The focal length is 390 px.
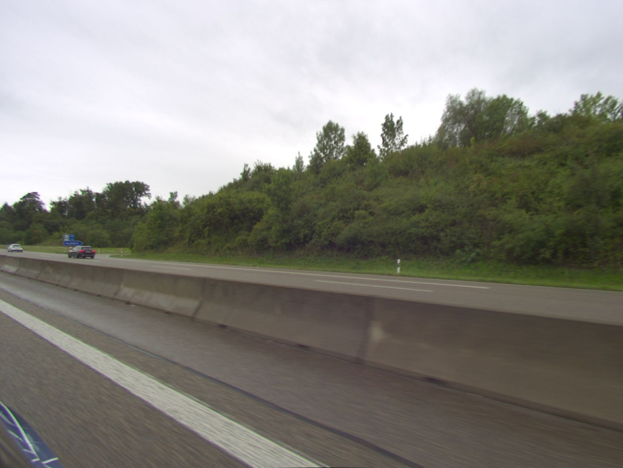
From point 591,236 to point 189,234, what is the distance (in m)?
47.3

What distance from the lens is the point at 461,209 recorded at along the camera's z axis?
28541mm

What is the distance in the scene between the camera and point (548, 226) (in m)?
22.2

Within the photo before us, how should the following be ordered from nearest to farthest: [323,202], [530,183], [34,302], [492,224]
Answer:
1. [34,302]
2. [492,224]
3. [530,183]
4. [323,202]

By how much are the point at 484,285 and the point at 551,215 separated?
842cm

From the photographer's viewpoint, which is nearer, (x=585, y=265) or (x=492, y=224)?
(x=585, y=265)

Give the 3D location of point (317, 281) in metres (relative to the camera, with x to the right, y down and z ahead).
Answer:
(0.32, 2.26, 18.98)

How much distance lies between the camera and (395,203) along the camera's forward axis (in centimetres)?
3305

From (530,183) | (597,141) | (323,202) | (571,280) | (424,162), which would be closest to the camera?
(571,280)

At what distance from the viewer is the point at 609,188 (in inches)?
784

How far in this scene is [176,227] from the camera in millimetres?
64542

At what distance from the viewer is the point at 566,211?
2080 centimetres

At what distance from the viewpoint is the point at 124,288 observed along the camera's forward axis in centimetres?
1010

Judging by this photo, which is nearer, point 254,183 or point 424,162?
point 424,162

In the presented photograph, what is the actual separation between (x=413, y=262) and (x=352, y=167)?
85.5 ft

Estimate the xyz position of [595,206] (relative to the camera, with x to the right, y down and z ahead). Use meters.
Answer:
(14.85, -1.41, 19.70)

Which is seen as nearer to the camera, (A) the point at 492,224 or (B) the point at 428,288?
(B) the point at 428,288

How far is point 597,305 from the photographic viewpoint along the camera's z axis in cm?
1084

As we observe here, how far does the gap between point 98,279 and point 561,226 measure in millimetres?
22984

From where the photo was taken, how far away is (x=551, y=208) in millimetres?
26135

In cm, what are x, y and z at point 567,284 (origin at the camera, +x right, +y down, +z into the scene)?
(1229, 233, 1820)

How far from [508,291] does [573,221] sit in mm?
9090

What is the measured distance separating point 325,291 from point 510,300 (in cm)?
601
